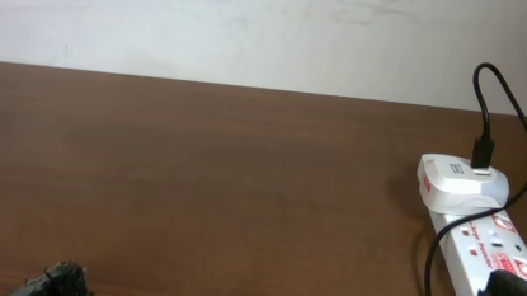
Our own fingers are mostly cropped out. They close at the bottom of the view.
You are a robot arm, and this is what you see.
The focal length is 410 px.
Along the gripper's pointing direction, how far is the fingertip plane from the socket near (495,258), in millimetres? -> 177 millimetres
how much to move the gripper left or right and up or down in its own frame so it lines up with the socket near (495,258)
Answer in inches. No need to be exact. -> 6 inches right, then 6 inches down
